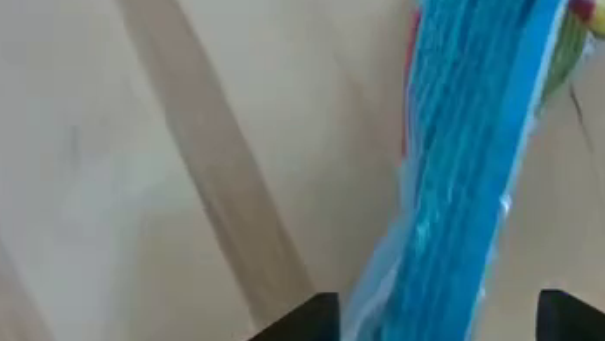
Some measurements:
1. What distance is the surface at 520,218 from the camera at in millimetres? Just the number.
130
2. What's the z-distance of the surface at 89,214 from the camera in millimetres? Just the number.
136
3. Give the depth of the surface at 272,228 relative to the camera. Use millimetres. Just the number.
134
4. Which is farther from the spot the photo was taken from, the surface at 470,124 or the surface at 357,155?
surface at 357,155
5. The surface at 357,155 from the surface at 89,214, distance in millimetres? Just the number.
62
